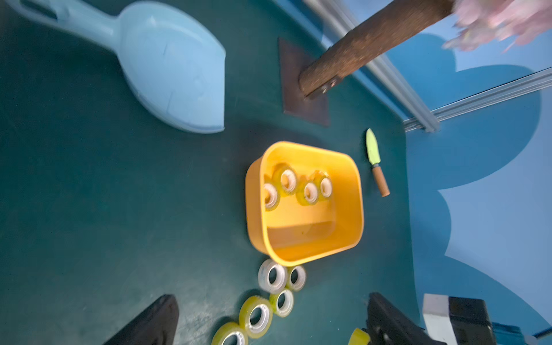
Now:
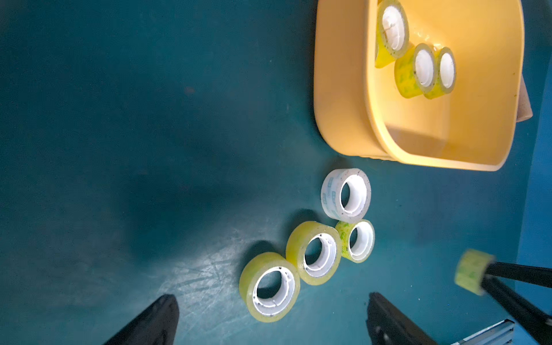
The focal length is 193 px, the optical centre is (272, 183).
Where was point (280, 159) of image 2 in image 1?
[232, 264]
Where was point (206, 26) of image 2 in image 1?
[189, 209]
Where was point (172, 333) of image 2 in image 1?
on the gripper
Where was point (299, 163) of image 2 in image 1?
[243, 263]
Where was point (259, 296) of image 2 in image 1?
out of view
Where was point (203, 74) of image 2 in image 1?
[188, 232]
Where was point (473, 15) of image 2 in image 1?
[330, 163]
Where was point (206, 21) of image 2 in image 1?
[189, 206]
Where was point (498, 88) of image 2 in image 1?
[351, 196]
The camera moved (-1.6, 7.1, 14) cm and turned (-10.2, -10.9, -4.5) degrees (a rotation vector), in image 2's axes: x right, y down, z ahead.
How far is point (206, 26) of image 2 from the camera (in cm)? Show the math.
Match in image 1: (189, 209)
Lens distortion: small, but non-square pixels can throw off triangulation
Depth ≈ 12.2 cm
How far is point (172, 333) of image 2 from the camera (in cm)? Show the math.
Match in image 1: it moves with the camera, so can't triangulate
Depth ≈ 8.8 cm
